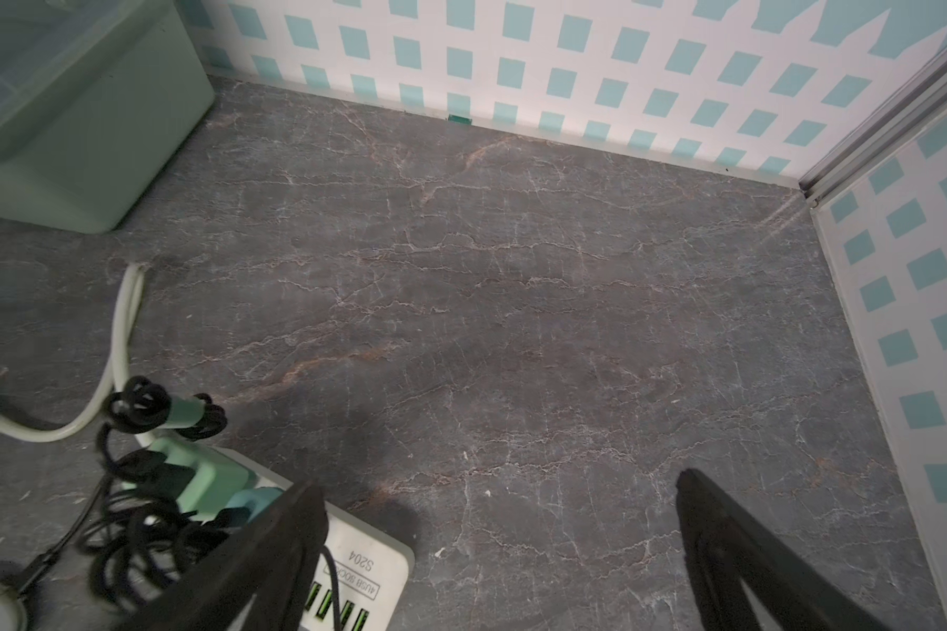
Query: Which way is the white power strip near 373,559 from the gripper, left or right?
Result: left
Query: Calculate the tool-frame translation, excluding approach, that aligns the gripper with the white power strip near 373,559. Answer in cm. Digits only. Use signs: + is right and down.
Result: (-7.5, 13.6)
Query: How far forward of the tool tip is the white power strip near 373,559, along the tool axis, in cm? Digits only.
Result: 6.4
